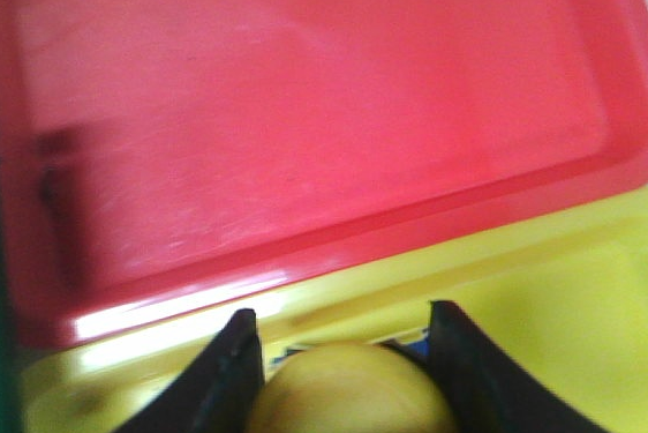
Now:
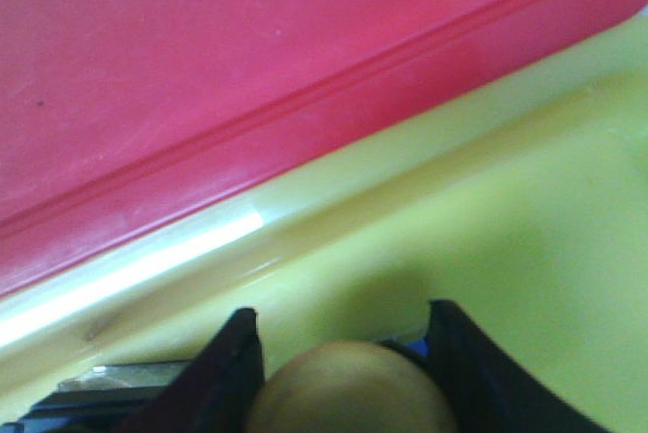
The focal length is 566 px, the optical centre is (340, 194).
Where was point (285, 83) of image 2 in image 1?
[438, 190]
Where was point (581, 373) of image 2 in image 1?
[600, 394]
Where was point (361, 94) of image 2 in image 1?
[495, 205]
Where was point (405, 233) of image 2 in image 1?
[500, 291]
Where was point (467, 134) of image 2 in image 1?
[551, 237]
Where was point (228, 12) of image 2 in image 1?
[409, 143]
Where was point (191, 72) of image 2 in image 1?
[382, 174]
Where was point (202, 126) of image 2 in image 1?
[385, 207]
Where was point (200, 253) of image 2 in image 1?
[395, 280]
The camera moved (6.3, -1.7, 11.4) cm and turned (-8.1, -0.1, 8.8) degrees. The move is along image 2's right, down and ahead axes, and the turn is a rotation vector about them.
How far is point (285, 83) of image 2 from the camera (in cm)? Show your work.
In image 1: (438, 190)
Lens distortion: small
With the camera's turn undone = (438, 190) rotated by (8.1, 0.1, -8.8) degrees = (432, 94)
Disparity in x = 432 - 285 = 147 px
Pixels from centre = 432 - 340 = 92 px
Depth = (focal length * move right - pixels from centre * move ahead) / disparity = (566 * 6.3 - 92 * 11.4) / 147 = (3565.8 - 1048.8) / 147 = 2517 / 147 = 17.1 cm
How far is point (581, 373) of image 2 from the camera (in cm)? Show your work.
In image 1: (600, 394)
Lens distortion: small
With the camera's turn undone = (600, 394) rotated by (8.1, 0.1, -8.8) degrees = (613, 268)
Disparity in y = 268 - 373 = -105 px
Pixels from centre = 268 - 194 = 74 px
Depth = (focal length * move down - pixels from centre * move ahead) / disparity = (566 * (-1.7) - 74 * 11.4) / (-105) = (-962.2 - 843.6) / (-105) = -1805.8 / (-105) = 17.2 cm
